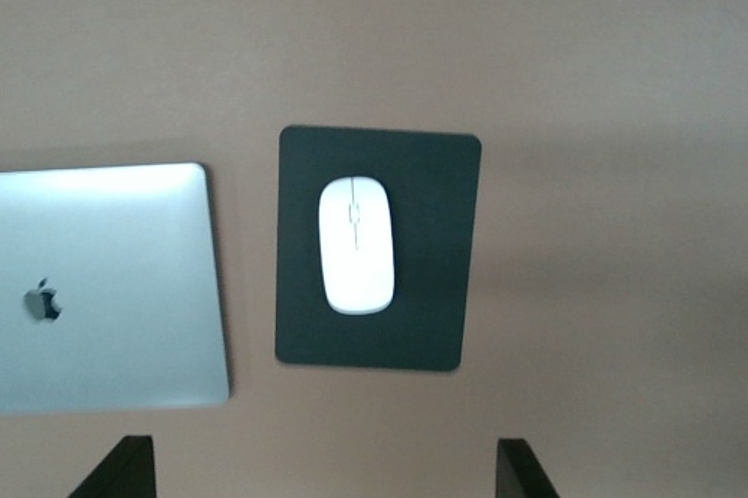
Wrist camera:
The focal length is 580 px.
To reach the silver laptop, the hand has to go left.
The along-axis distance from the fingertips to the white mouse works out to 12.0 inches.
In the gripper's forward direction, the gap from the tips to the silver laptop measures 12.8 inches.
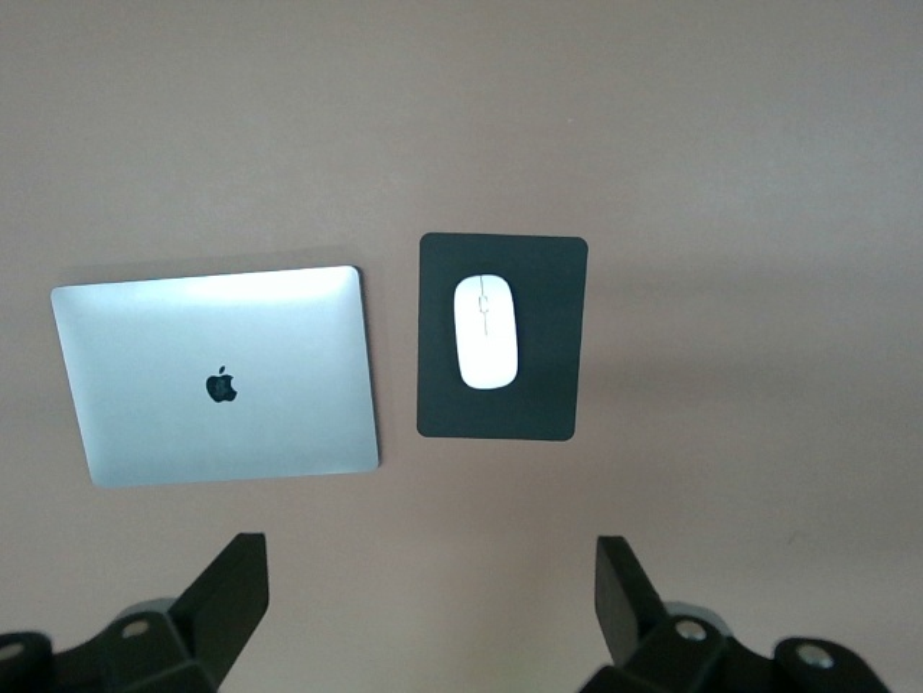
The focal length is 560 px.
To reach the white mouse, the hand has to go right.
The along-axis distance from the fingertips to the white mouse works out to 14.9 inches.
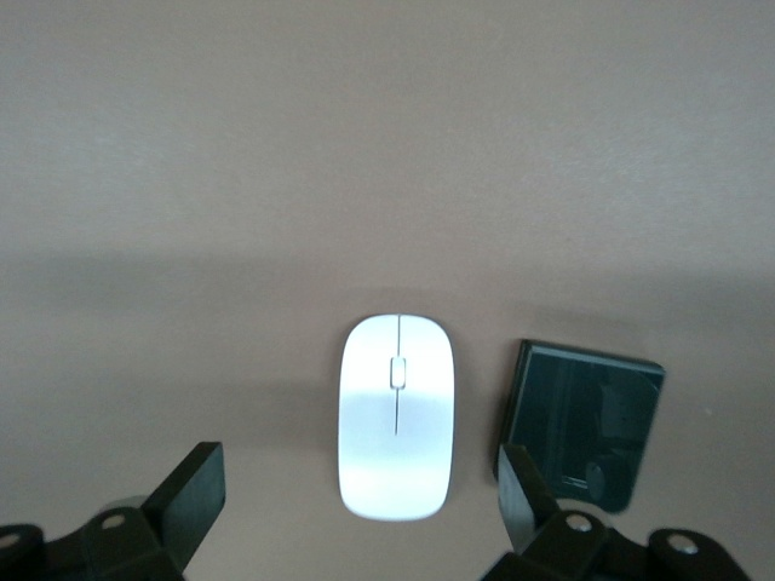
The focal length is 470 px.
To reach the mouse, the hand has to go right.
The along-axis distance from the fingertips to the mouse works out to 2.5 inches.
